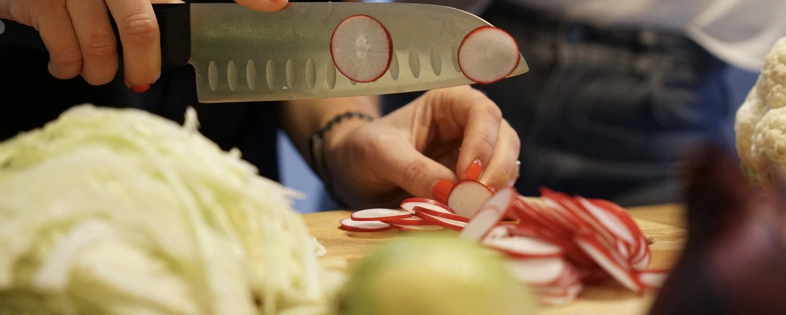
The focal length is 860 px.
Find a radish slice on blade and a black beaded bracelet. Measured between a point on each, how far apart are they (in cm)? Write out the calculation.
Radish slice on blade: pixel (361, 48), depth ≈ 37.7 cm
Black beaded bracelet: pixel (321, 152), depth ≈ 47.8 cm
Gap in the image plane ≈ 5.2 cm
Depth gap = 47.8 - 37.7 = 10.1 cm
Distance = sqrt(gap in the image plane^2 + depth gap^2) = sqrt(5.2^2 + 10.1^2) = 11.4 cm
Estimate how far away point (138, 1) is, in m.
0.349
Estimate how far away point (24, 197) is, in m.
0.230
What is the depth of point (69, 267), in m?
0.222
